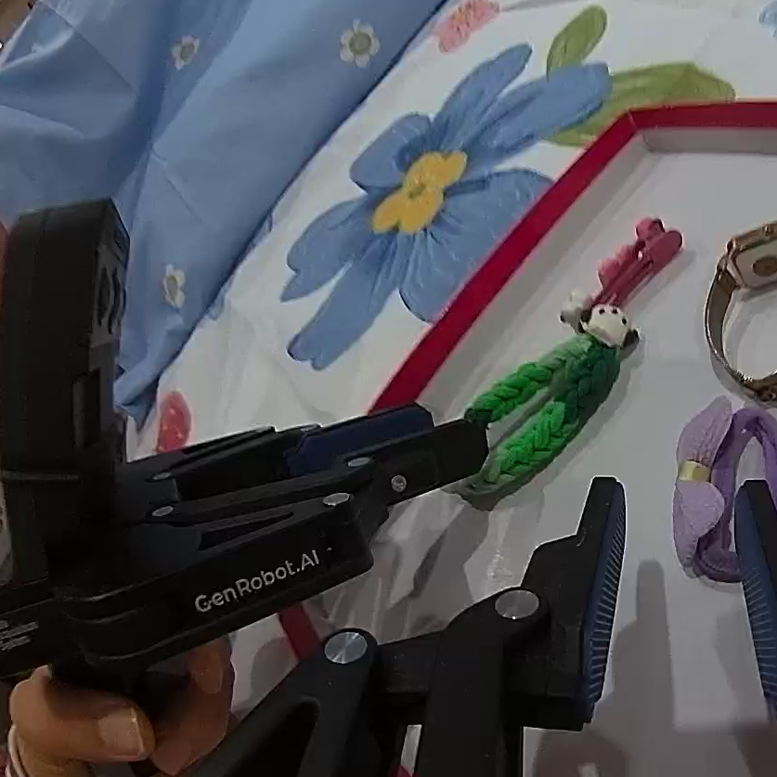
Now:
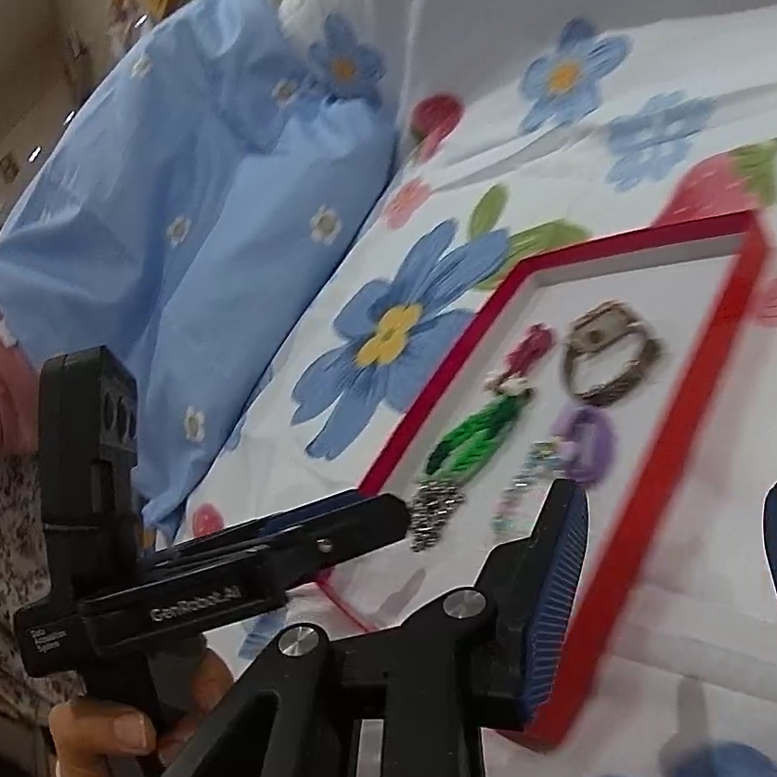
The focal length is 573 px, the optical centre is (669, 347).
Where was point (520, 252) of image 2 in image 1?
[623, 97]
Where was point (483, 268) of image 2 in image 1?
[564, 114]
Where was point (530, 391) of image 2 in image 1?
[632, 337]
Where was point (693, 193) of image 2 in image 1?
out of view
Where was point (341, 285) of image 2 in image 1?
[367, 119]
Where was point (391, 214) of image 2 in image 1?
[443, 34]
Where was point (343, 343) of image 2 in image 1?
[358, 194]
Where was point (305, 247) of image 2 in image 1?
[331, 69]
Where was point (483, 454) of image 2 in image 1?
[548, 440]
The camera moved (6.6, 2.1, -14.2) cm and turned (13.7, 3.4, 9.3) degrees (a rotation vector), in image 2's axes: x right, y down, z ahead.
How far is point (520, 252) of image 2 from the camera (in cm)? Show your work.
In image 1: (623, 97)
Lens distortion: too large to triangulate
Depth: about 47.9 cm
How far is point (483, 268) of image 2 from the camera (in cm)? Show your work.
In image 1: (564, 114)
Lens distortion: too large to triangulate
Depth: about 48.2 cm
